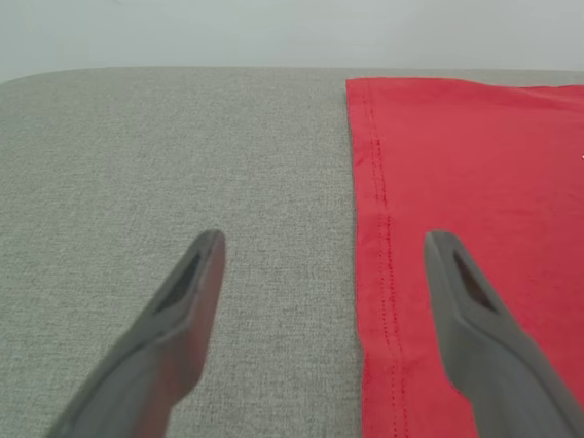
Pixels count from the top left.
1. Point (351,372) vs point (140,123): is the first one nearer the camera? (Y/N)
Y
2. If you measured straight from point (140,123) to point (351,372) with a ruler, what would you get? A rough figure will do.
about 231 millimetres
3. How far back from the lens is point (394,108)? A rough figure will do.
about 342 millimetres
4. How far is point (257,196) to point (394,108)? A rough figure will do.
about 127 millimetres
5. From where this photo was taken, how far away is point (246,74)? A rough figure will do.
about 407 millimetres
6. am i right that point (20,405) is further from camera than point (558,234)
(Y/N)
N
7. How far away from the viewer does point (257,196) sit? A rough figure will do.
about 278 millimetres
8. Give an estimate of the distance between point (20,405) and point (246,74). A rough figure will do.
about 287 millimetres
